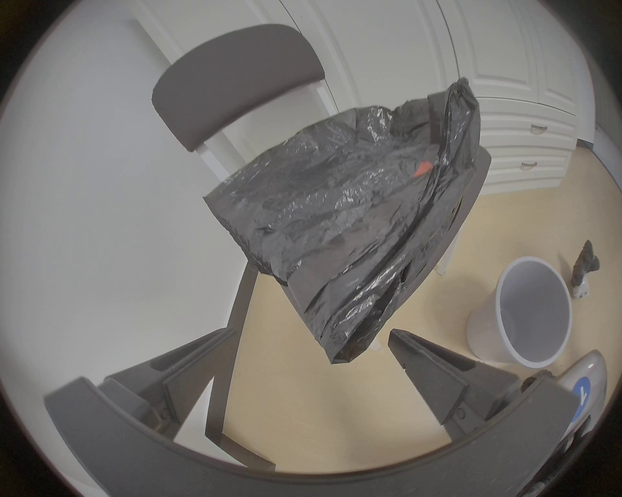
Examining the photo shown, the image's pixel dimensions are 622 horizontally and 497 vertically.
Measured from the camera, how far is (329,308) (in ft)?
0.303

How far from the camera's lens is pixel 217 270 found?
0.658 metres

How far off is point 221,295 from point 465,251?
974 mm

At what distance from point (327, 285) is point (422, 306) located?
519 millimetres

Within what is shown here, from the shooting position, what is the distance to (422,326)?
1.389 feet

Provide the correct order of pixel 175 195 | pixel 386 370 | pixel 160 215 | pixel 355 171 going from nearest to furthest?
pixel 355 171 < pixel 386 370 < pixel 160 215 < pixel 175 195

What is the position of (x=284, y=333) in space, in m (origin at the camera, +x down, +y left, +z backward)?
(0.332, 0.103, -0.616)

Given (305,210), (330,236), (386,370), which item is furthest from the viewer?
(386,370)

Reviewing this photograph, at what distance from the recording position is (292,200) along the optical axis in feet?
0.727

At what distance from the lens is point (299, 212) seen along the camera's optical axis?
0.641 ft

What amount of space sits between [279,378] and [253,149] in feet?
2.788

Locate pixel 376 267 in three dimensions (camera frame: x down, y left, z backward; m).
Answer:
(0.010, -0.039, -0.094)

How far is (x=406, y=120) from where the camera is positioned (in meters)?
0.215

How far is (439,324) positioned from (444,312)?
4.0 centimetres

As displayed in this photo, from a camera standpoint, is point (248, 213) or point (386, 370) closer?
point (248, 213)

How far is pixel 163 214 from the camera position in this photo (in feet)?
1.528

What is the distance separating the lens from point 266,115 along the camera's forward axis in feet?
1.453

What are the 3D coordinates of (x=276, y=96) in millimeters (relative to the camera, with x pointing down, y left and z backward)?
(-355, 79, -300)

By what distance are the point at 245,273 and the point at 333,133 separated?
0.718 metres

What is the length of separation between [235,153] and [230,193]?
405mm

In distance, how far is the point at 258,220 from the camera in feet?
0.705

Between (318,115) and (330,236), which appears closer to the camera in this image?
(330,236)

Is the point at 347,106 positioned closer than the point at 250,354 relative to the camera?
Yes
